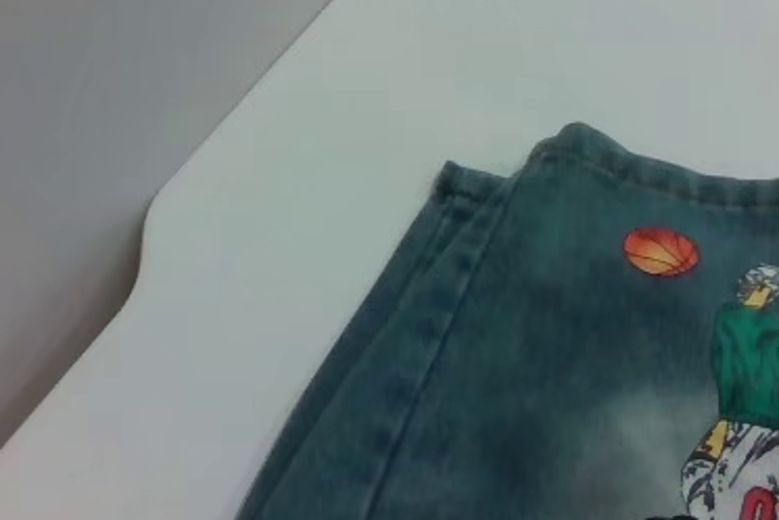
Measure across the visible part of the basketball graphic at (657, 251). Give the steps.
Actual size ≈ 2.9 cm
Edges: (625, 251), (698, 251)
Size in the image = 698 - 625 = 73 px
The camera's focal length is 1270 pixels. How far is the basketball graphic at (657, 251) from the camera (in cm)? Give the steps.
Depth = focal length × actual size / size in the image = 1270 × 2.9 / 73 = 50.5 cm
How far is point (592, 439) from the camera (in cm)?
45.8
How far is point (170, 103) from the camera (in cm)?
52.5
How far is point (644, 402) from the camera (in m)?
0.468
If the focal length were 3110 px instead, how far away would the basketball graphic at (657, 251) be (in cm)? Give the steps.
Depth = focal length × actual size / size in the image = 3110 × 2.9 / 73 = 123.5 cm
